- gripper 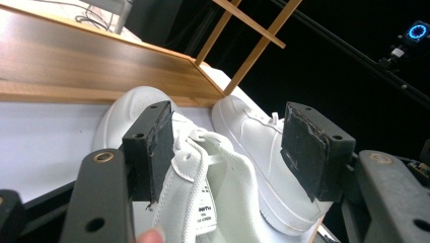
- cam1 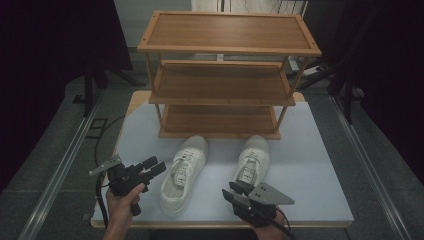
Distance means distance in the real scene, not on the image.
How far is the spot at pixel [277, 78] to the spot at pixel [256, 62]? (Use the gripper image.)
181 mm
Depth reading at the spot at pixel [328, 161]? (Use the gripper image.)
81 mm
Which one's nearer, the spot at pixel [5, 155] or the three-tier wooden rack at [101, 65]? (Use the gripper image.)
The spot at pixel [5, 155]
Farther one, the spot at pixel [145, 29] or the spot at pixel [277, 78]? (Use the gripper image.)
The spot at pixel [145, 29]
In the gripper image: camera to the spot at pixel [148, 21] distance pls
1994 mm
